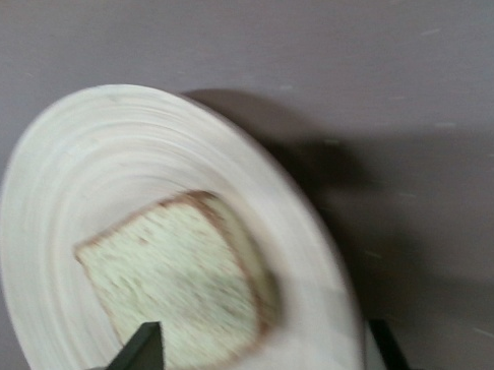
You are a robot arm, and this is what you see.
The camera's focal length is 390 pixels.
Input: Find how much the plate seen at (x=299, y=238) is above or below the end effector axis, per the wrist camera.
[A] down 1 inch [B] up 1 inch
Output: B
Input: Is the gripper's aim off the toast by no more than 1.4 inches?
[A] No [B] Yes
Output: A
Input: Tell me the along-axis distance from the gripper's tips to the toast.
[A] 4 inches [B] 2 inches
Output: A
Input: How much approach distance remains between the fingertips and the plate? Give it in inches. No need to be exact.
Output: 2 inches.
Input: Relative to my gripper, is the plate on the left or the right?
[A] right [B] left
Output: A
